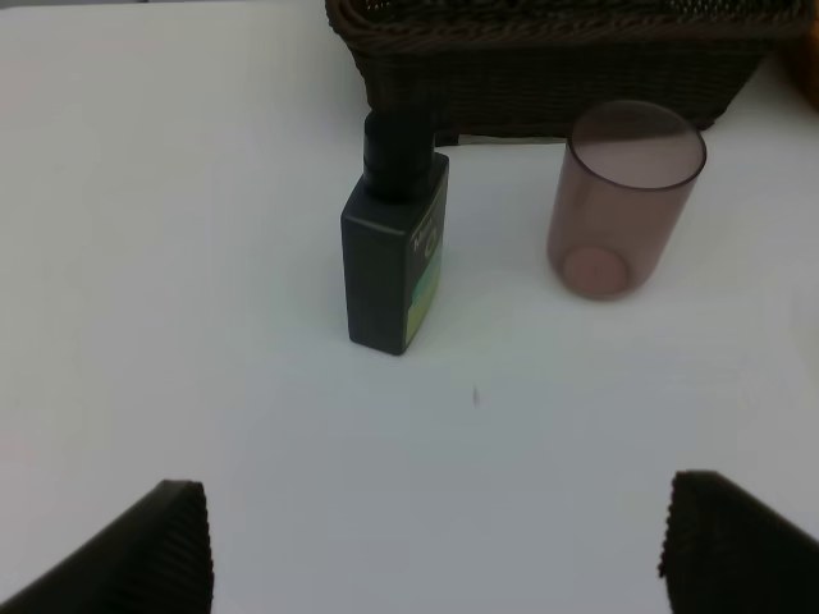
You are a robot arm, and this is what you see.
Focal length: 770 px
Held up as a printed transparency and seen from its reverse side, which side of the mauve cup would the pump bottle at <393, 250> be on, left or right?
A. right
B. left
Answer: A
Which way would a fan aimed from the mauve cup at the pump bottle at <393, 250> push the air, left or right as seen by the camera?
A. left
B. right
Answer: A
